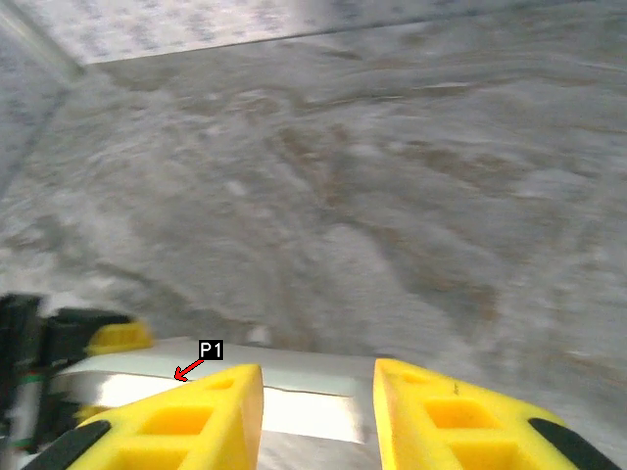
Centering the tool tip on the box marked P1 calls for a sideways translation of 78 mm to the left.
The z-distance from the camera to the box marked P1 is 213 mm.
